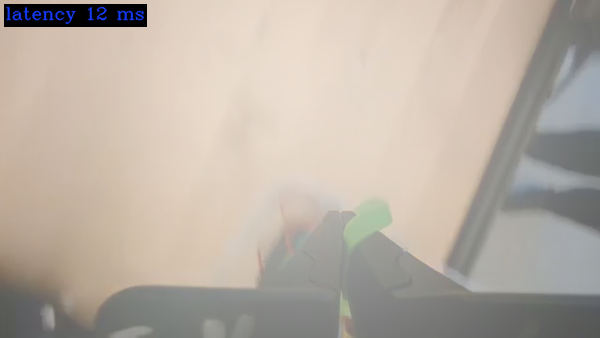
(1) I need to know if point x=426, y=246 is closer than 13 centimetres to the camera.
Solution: no
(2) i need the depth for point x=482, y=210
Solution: 28.2 centimetres or so.
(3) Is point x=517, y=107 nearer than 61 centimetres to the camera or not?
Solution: yes
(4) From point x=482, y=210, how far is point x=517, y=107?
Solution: approx 10.1 centimetres
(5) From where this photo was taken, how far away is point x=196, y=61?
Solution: Roughly 24.8 centimetres.
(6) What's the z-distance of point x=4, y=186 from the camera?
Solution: Depth: 24.1 centimetres.
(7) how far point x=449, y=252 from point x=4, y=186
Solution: Roughly 38.4 centimetres in a straight line.
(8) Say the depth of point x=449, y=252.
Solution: About 28.3 centimetres.
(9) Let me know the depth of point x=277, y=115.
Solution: About 25.8 centimetres from the camera.
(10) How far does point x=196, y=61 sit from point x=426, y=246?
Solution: About 25.9 centimetres apart.
